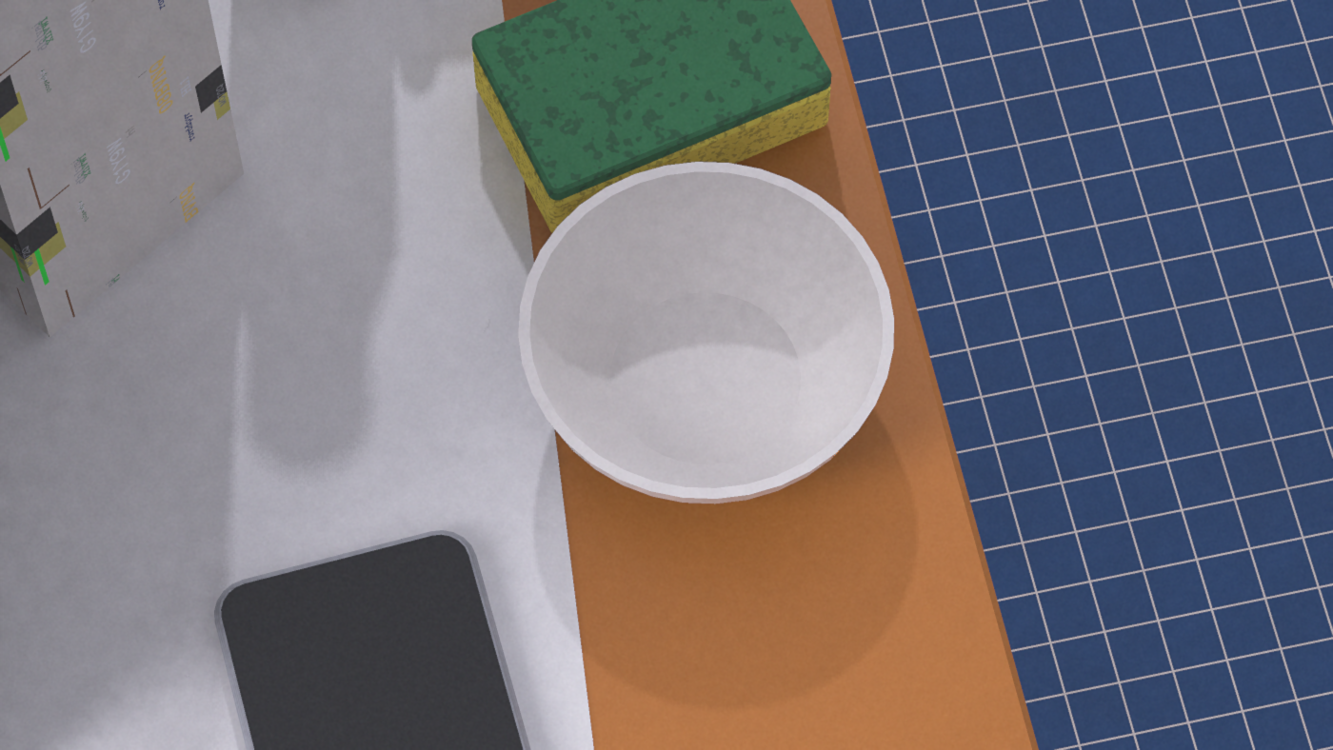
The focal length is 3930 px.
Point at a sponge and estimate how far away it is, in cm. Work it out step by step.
Position in the image: (645, 88)
Endpoints: (502, 136), (802, 22)
Size in pixels = √((802 - 502)² + (136 - 22)²) = 321 px
Physical size ≈ 8.9 cm
Depth = focal length × physical size / size in pixels = 3930 × 8.9 / 321 = 109.0 cm
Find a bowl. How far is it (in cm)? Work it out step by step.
Position in the image: (706, 331)
Endpoints: (580, 205), (833, 457)
Size in pixels = √((833 - 580)² + (457 - 205)²) = 357 px
Physical size ≈ 9.9 cm
Depth = focal length × physical size / size in pixels = 3930 × 9.9 / 357 = 109.0 cm
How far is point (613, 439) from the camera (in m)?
1.051
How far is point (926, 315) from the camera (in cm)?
191.2
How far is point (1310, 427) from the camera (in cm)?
188.6
